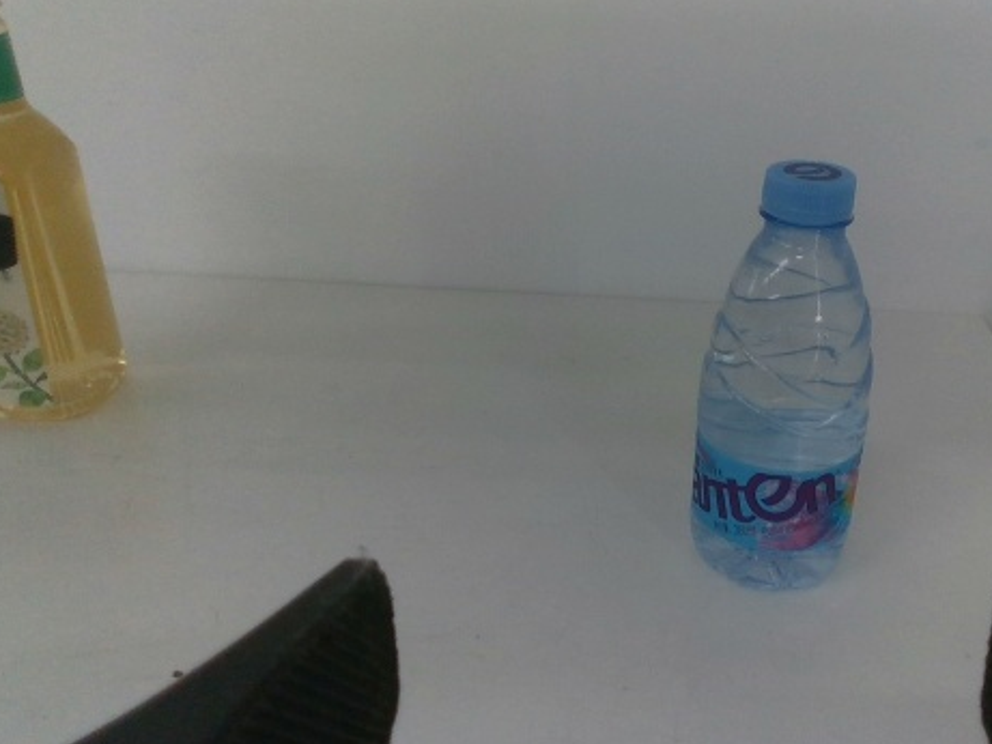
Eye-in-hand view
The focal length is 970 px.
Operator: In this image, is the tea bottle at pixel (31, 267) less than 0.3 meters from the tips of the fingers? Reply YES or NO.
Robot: NO
